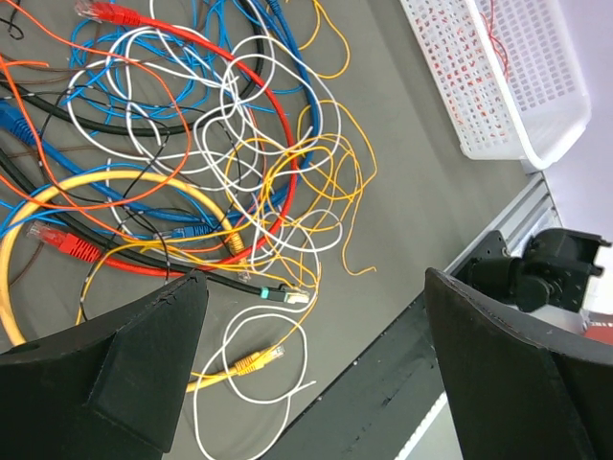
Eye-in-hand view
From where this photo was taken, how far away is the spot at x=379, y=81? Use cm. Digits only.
46.6

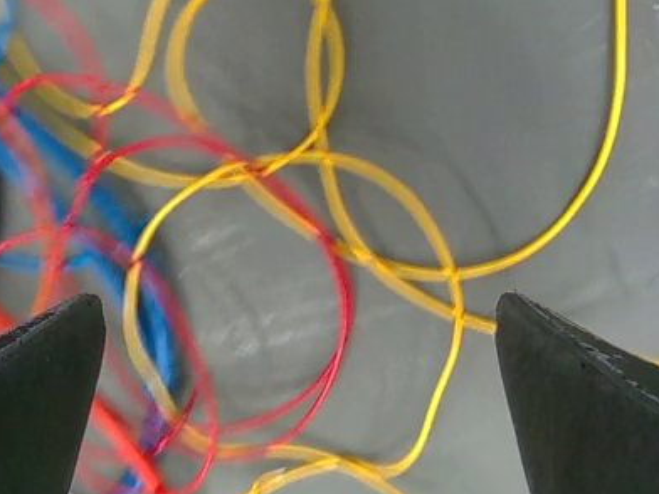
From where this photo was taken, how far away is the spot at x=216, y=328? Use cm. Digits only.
21.0

